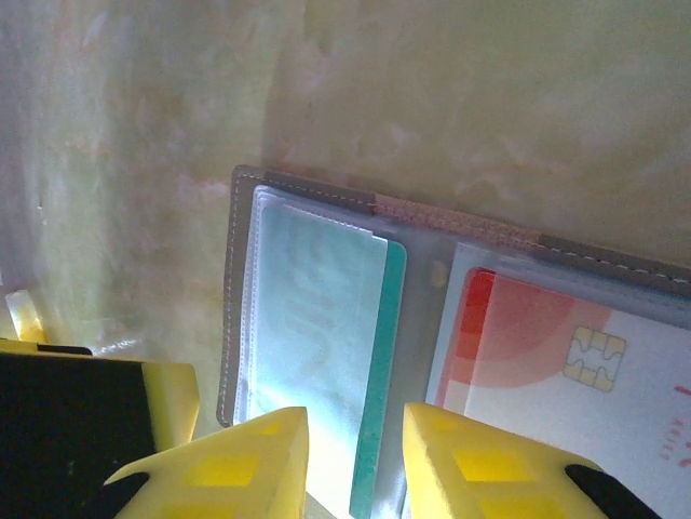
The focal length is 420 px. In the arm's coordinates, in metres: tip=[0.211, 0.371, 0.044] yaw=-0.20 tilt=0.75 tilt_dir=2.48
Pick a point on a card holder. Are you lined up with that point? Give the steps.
Card holder: at (428, 248)
Where the gripper would land if it went straight down: (406, 393)
Gap right in the image ≈ 0.006 m
Gap up in the image ≈ 0.038 m
Image right, in the arm's axes = (cos(yaw), sin(yaw)) = (cos(-0.20), sin(-0.20)) = (0.980, -0.199)
Image up, in the arm's axes = (-sin(yaw), cos(yaw)) = (0.199, 0.980)
Move = gap right × image right + gap up × image up = 0.006 × (0.980, -0.199) + 0.038 × (0.199, 0.980) = (0.013, 0.036) m
Target = tip + move = (0.211, 0.371) + (0.013, 0.036) = (0.224, 0.407) m
Distance to move = √(0.013² + 0.036²) = 0.038 m
Lined up (within 0.02 m)? 0.038 ≥ 0.02, so no
